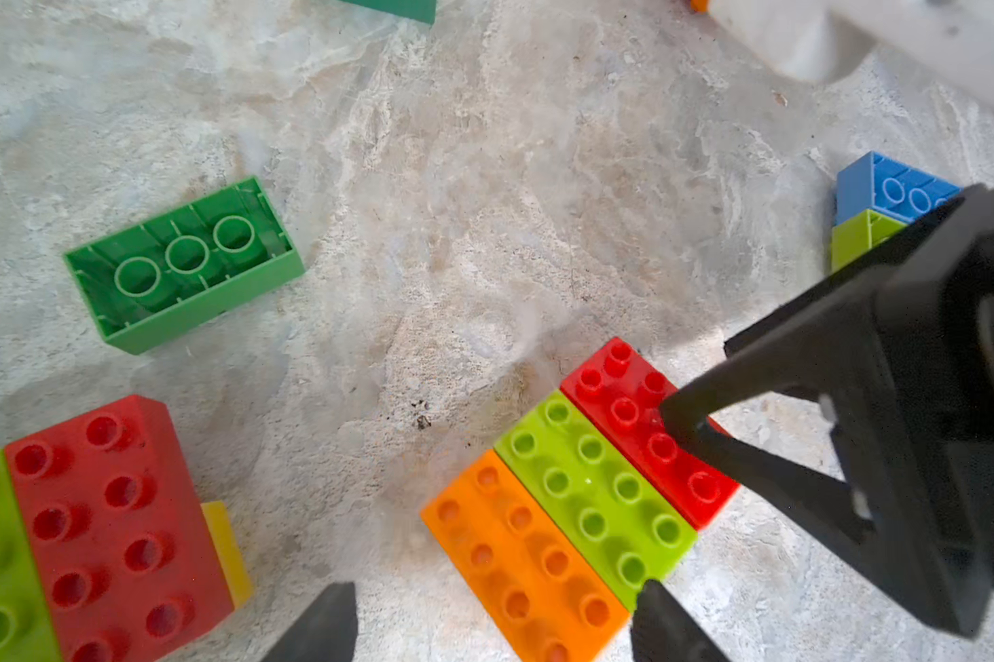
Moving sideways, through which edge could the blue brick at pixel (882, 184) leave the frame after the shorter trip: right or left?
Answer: right
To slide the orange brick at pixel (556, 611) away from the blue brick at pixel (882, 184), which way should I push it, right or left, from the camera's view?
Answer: left
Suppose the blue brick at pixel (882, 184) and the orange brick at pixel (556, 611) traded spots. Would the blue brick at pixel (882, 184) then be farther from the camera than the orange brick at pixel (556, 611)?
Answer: no
